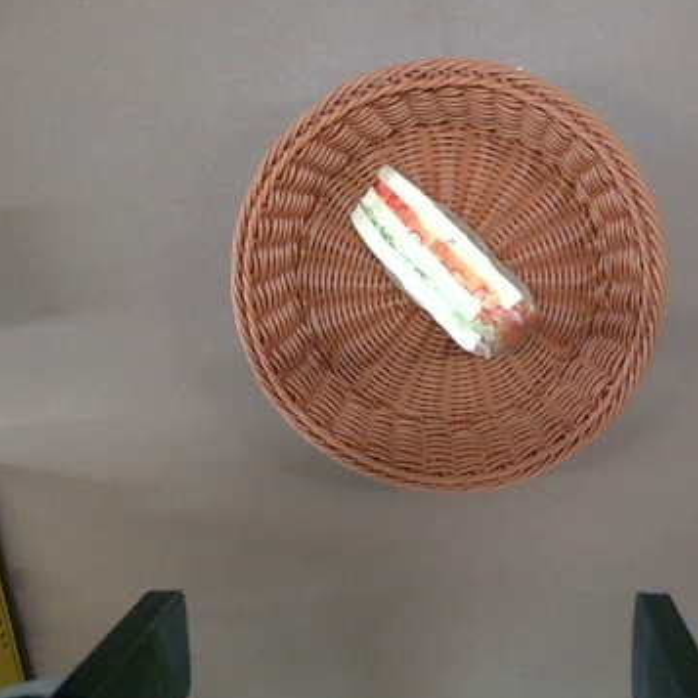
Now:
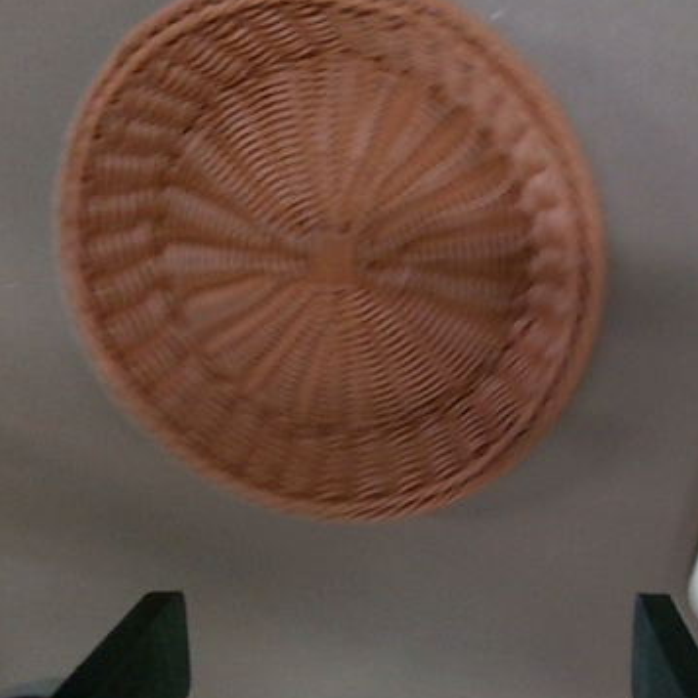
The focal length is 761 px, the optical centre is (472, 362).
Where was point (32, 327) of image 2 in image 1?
[208, 414]
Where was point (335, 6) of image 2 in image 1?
[415, 91]
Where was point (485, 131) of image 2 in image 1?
[537, 152]
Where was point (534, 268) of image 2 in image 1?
[602, 241]
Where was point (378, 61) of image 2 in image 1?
[444, 124]
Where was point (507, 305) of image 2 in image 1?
[587, 277]
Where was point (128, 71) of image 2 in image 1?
[273, 179]
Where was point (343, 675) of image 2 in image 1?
[530, 633]
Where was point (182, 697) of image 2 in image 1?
on the gripper
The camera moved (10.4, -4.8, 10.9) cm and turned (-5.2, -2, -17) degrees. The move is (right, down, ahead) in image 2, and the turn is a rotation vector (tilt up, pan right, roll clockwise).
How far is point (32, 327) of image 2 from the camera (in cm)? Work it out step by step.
Match in image 1: (208, 414)
Lens distortion: small
Corrected for the turn = (208, 414) rotated by (5.2, 2, 17) degrees = (243, 271)
Parallax in x = 243 - 32 = 211 px
Pixels from centre = 243 - 472 = -229 px
Depth = (focal length × move right - pixels from centre × move ahead) / parallax = (761 × 10.4 - (-229) × 10.9) / 211 = (7914.4 - (-2496.1)) / 211 = 10410.5 / 211 = 49.3 cm
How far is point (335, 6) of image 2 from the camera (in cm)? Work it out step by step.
Match in image 1: (415, 91)
Lens distortion: small
Corrected for the turn = (415, 91) rotated by (5.2, 2, 17) degrees = (535, 10)
Parallax in x = 535 - 335 = 200 px
Pixels from centre = 535 - 472 = 63 px
Depth = (focal length × move right - pixels from centre × move ahead) / parallax = (761 × 10.4 - 63 × 10.9) / 200 = (7914.4 - 686.7) / 200 = 7227.7 / 200 = 36.1 cm
